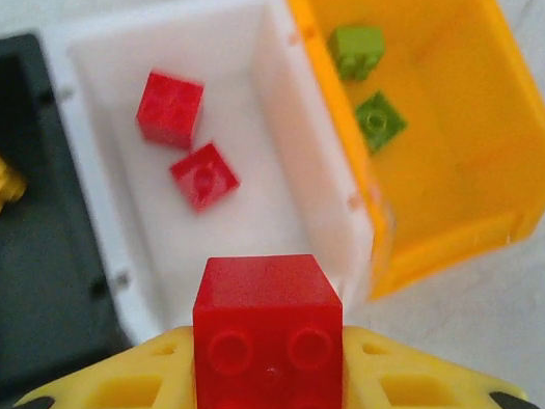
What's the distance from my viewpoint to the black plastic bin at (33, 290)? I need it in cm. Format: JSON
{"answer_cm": 23.5}
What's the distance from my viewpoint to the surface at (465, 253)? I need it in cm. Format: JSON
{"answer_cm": 24.8}
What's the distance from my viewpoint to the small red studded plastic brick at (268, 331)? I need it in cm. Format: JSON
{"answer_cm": 8.0}
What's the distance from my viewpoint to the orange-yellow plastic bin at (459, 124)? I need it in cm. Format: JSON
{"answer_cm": 27.7}
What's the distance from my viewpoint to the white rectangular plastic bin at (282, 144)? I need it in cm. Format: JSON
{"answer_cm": 25.9}
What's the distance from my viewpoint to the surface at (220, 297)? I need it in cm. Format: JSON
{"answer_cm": 8.5}
